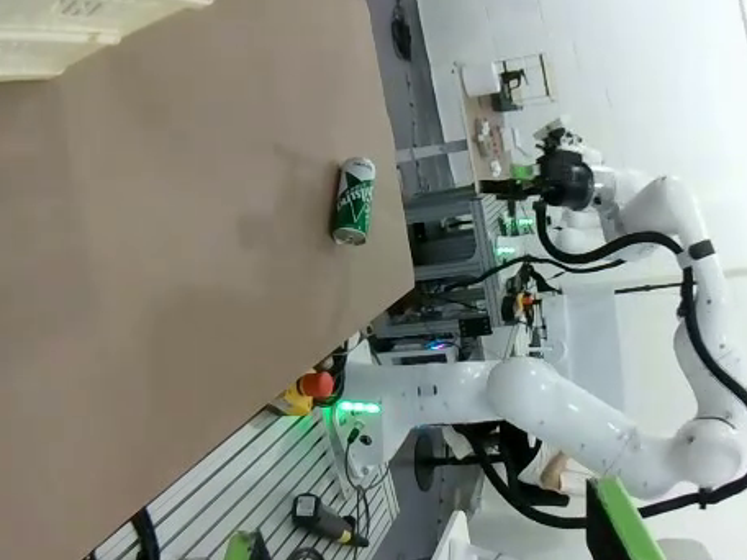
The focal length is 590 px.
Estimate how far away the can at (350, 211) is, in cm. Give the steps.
Actual span ≈ 12.3 cm
Edge pixels: (348, 243), (356, 158)
Span in the image = √((356 − 348)² + (243 − 158)²) = 85 px
Distance from the camera = focal length × actual span ÷ span in the image = 590 × 12.3 ÷ 85 = 85.4 cm
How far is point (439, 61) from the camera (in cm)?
426.1
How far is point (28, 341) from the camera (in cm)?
36.2
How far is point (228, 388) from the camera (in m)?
0.591
